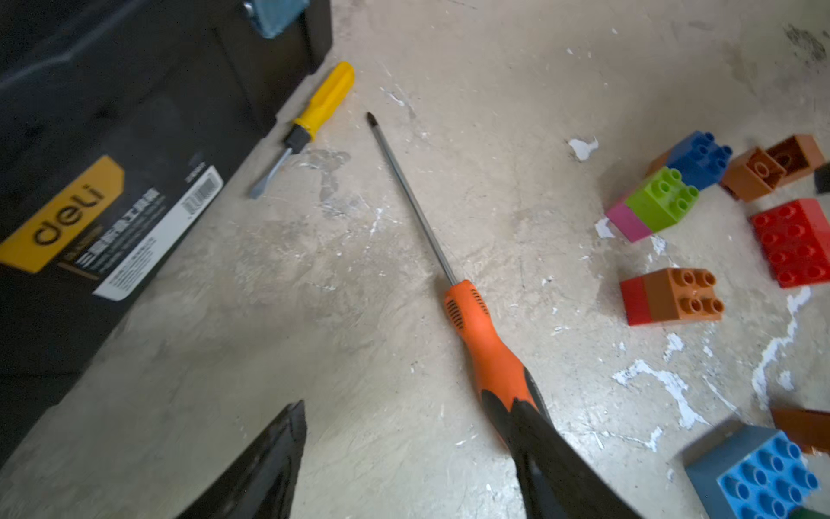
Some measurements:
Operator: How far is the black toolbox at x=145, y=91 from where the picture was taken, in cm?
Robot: 11.8 cm
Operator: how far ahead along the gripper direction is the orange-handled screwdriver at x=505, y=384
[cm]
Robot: 5.2 cm
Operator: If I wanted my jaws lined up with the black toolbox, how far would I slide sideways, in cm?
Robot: 10.9 cm to the left
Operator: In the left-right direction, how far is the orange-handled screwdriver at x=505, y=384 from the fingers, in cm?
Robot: 5.2 cm to the right
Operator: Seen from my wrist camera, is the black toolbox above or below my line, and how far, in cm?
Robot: 9.0 cm up
